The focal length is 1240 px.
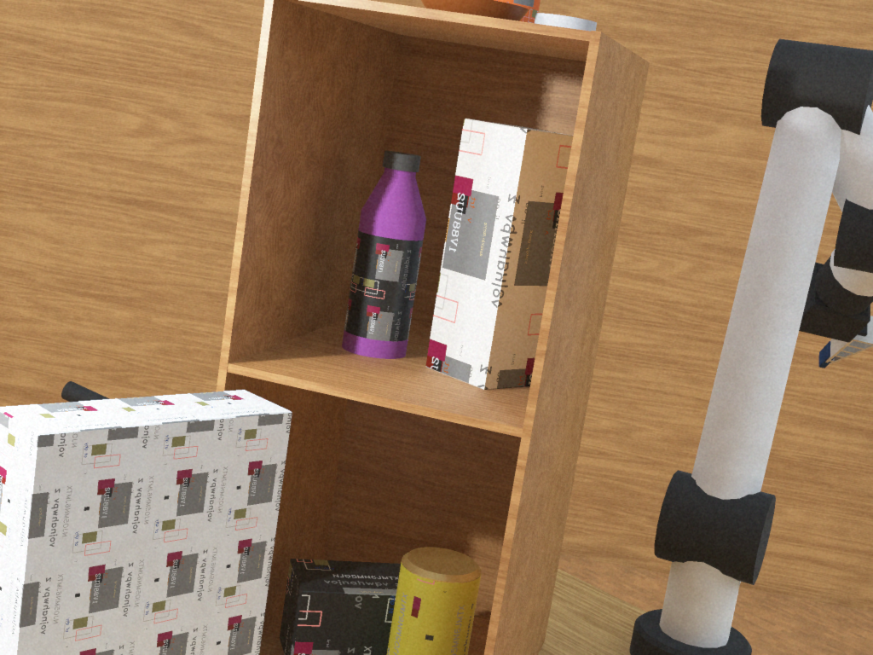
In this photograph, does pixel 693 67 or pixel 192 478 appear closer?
pixel 192 478

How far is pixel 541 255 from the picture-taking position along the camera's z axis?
0.971m

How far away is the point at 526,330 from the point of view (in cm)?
98.0

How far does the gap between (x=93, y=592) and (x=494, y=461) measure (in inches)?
19.95

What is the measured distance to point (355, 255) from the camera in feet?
3.348

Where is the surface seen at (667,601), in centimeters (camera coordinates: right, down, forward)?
(21.9, 26.0, 117.4)

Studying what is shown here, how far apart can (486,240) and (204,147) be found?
2748 mm

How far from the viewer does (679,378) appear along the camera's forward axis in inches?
139.34

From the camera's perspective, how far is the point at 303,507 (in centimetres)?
115.6

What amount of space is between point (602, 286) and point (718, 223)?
8.093 feet

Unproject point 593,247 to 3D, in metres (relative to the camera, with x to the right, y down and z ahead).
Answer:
(0.125, -0.063, 0.985)

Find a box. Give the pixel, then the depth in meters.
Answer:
[338, 607], 1.034 meters

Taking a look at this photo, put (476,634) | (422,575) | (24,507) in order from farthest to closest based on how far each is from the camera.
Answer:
(476,634) > (422,575) > (24,507)

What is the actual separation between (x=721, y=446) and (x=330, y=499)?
0.383 metres

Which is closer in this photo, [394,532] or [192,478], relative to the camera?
[192,478]

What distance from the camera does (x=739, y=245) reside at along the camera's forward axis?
3.459 meters

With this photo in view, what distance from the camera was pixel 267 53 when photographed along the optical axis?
87.9 cm

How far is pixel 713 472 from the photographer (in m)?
1.145
